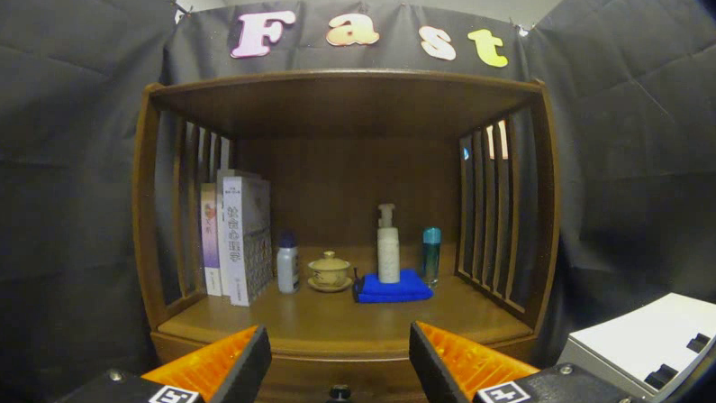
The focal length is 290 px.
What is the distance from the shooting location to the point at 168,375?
0.072 metres

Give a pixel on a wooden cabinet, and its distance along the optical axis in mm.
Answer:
[347, 243], 661 mm

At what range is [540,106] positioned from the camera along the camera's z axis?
0.326 metres

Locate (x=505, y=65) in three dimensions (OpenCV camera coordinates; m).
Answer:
(0.724, -0.743, 1.146)

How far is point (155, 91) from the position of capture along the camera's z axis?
31.3 cm

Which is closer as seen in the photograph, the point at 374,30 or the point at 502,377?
the point at 502,377

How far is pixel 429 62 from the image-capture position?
1105mm

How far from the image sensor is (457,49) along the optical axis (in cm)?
113.1

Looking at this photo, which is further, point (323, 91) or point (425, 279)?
point (425, 279)

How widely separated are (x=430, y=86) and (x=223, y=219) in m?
0.386

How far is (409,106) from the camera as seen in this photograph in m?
0.435

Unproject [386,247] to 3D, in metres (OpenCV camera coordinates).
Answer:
(0.058, 0.105, 0.580)

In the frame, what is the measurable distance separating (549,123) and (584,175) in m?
0.807

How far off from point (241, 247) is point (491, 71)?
1.305 metres

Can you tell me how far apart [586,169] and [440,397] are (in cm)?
114.2

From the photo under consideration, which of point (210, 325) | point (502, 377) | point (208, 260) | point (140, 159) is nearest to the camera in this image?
point (502, 377)

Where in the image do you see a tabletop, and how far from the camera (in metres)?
(329, 321), 0.417 metres

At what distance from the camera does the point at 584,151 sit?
33.66 inches

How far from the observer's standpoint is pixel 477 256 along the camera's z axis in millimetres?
559
